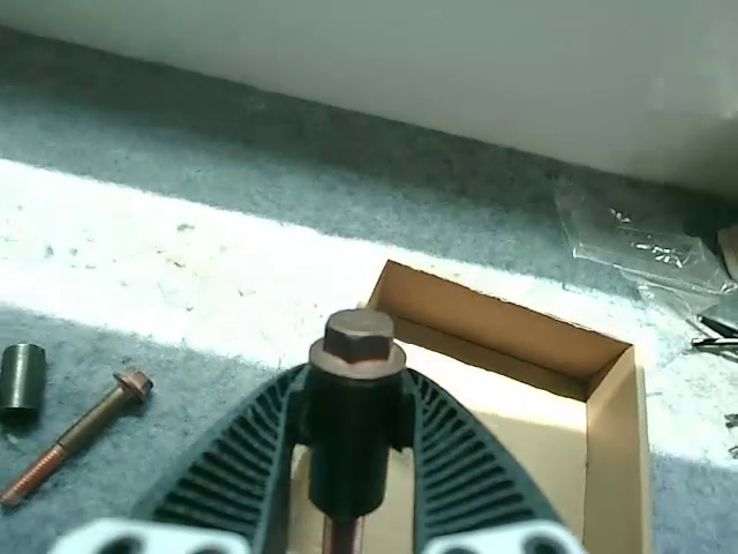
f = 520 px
[request] Distance from camera to the spot at pixel (168, 249): does it exceed 0.7 m?
Options: No | Yes
[reply] No
[request] Which is nearest the camera out of the spot at pixel (251, 330) and the spot at pixel (178, 449)?
Options: the spot at pixel (251, 330) | the spot at pixel (178, 449)
[reply] the spot at pixel (178, 449)
[request] Judging from the image, how far is the spot at pixel (548, 256) from the spot at pixel (328, 453)?
Options: 0.152 m | 0.306 m
[reply] 0.306 m
[request] Tell me the distance from the viewpoint to the spot at pixel (548, 256).
Options: 0.918 m | 0.387 m | 0.596 m
[reply] 0.387 m
